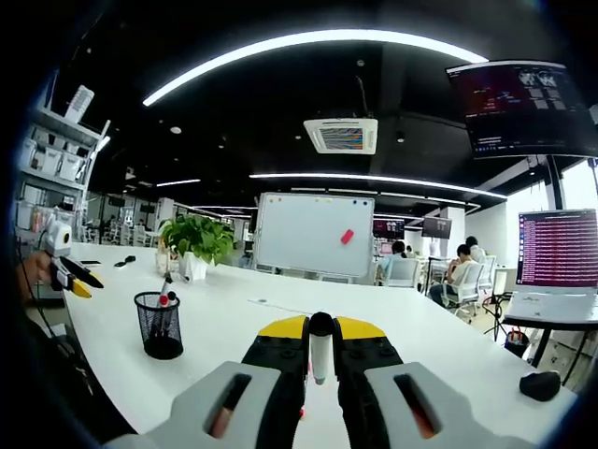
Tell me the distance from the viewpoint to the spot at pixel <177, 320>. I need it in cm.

24.8 centimeters

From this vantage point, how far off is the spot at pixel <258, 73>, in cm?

169.7 centimeters

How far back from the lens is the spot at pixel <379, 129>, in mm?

2593 millimeters

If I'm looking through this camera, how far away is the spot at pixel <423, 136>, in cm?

250.8 centimeters

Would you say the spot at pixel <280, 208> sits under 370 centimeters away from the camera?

yes

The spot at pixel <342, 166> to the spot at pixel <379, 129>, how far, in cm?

137.7 centimeters

